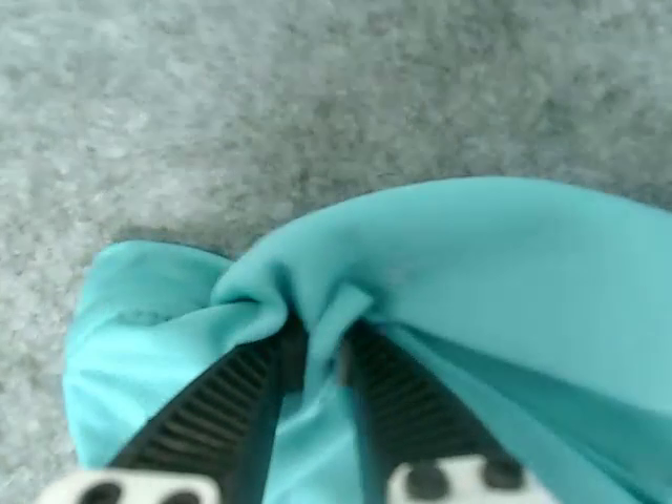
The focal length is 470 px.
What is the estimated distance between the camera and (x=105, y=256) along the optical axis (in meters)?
0.126

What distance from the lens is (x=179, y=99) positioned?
11.7 cm

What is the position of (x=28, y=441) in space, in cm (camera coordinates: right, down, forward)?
(-9.1, 5.6, 14.2)

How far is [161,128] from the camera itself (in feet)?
0.391

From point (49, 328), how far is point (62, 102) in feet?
0.201

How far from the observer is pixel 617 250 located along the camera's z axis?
11.8cm

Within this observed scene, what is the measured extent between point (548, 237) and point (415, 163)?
3.8 cm

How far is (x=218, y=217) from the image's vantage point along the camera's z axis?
0.411 feet

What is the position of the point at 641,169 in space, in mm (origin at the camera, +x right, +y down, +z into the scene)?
(80, -22, 123)

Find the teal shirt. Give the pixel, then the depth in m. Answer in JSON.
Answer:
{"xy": [473, 272], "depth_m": 0.122}

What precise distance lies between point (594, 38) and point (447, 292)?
71 mm

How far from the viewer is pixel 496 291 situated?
12.3 centimetres

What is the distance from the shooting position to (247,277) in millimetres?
116

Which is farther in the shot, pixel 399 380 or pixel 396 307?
pixel 396 307

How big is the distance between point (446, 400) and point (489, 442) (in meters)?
0.014

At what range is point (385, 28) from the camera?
0.114 m
